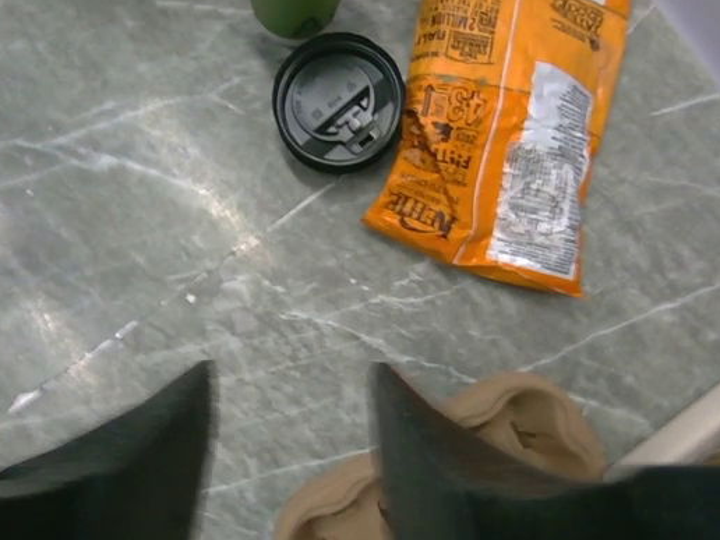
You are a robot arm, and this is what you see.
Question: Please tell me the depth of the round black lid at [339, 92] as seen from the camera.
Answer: It's 393 millimetres away.

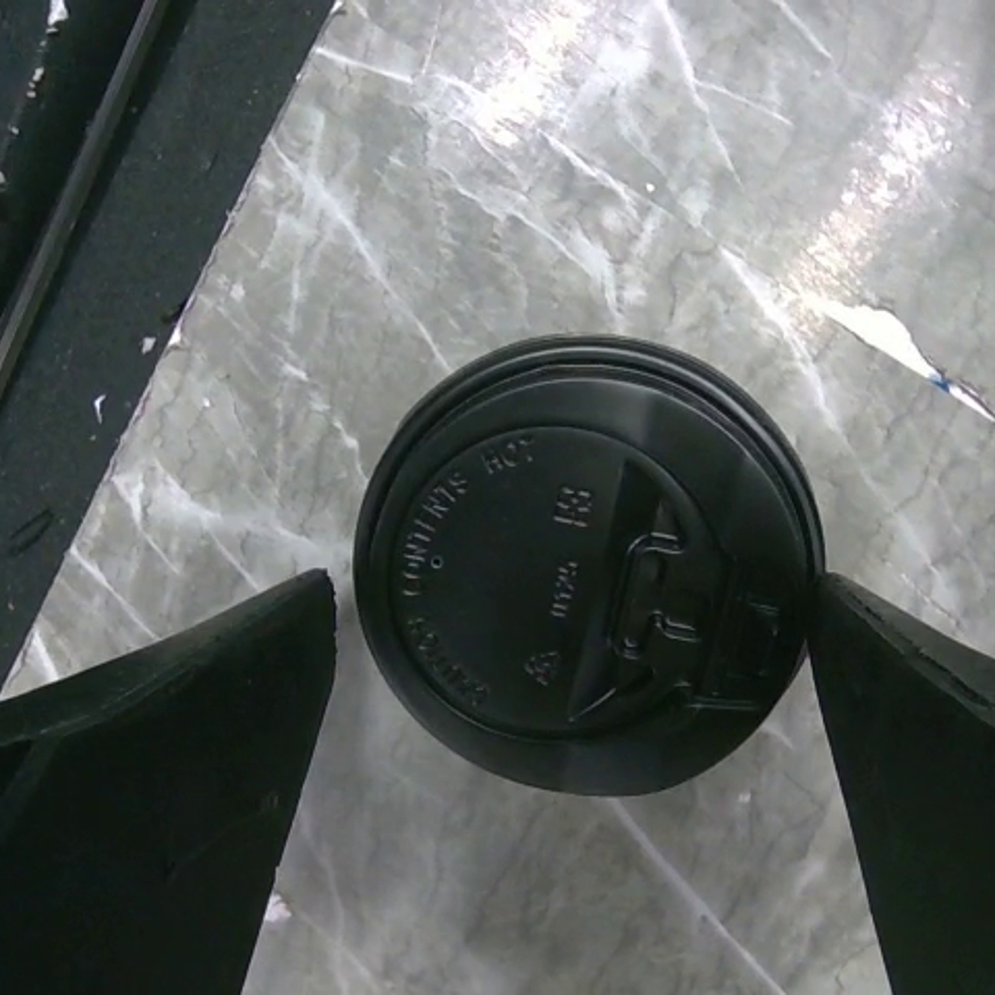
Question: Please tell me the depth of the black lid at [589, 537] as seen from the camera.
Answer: It's 140 millimetres away.

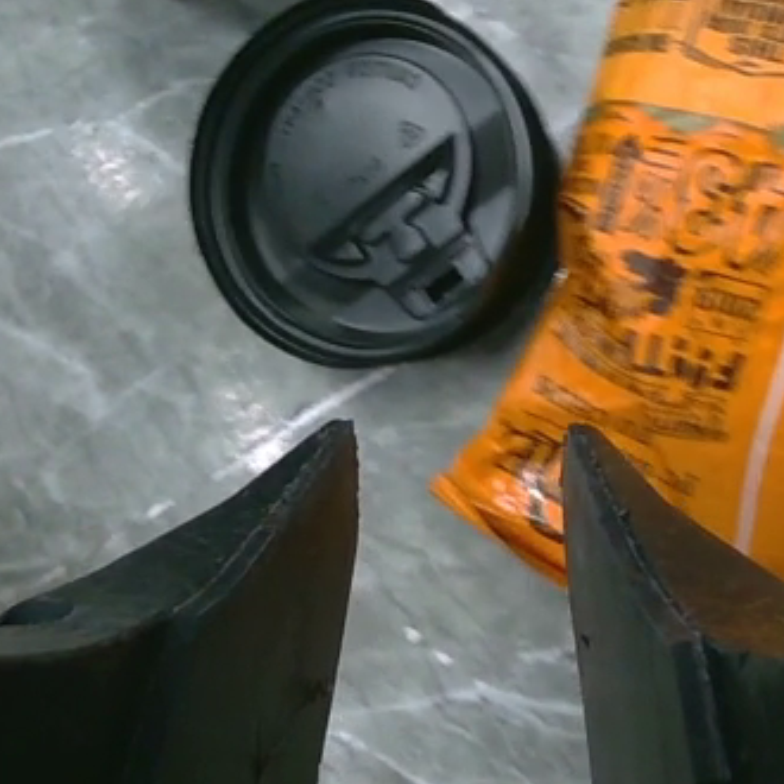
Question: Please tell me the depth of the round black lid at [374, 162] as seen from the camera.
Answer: It's 242 millimetres away.

